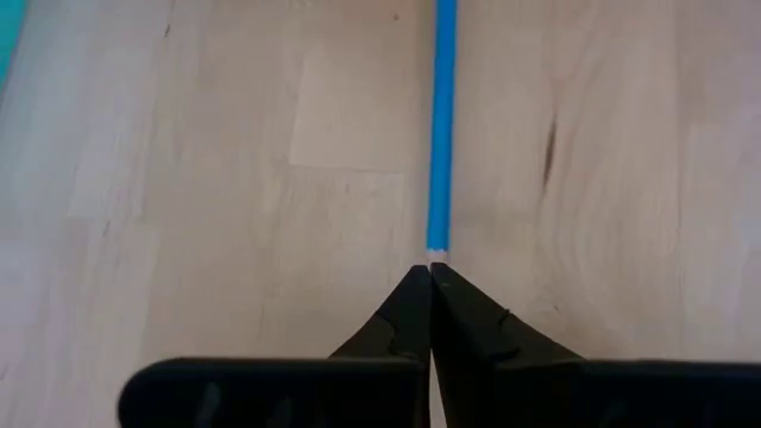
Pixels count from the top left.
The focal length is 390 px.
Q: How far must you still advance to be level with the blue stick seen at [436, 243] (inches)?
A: 0.6 in forward.
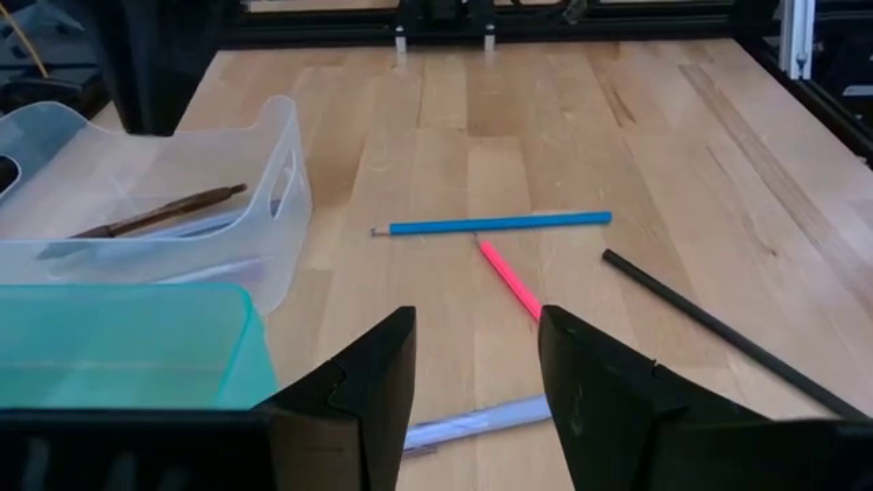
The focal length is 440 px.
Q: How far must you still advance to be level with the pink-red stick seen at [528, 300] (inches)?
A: 5.8 in forward.
